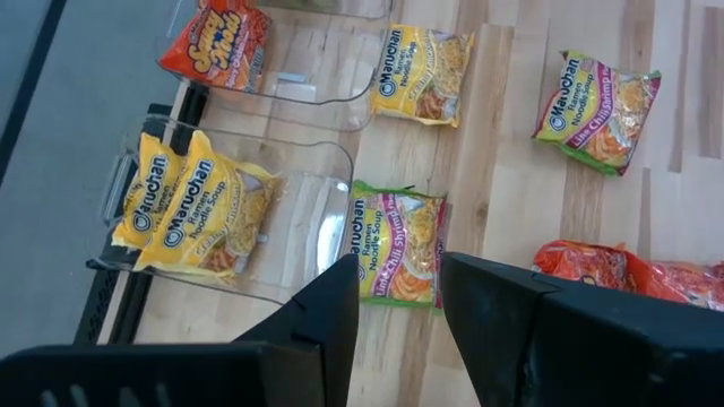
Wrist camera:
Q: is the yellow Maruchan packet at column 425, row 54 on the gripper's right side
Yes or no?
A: yes
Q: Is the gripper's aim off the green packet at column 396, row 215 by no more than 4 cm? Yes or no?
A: no
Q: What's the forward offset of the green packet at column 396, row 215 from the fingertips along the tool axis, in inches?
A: About 11.8 in, forward only.
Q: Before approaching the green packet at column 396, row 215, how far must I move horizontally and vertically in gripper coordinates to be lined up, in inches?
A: It's 1.0 in right and 3.9 in down in the gripper's frame.
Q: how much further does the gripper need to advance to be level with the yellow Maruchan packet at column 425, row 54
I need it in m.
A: Still 0.402 m.
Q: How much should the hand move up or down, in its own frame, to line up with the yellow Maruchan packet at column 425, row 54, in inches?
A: You'd move 3.1 in up.
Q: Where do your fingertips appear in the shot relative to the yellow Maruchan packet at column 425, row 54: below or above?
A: In the shot, the fingertips are below the yellow Maruchan packet at column 425, row 54.
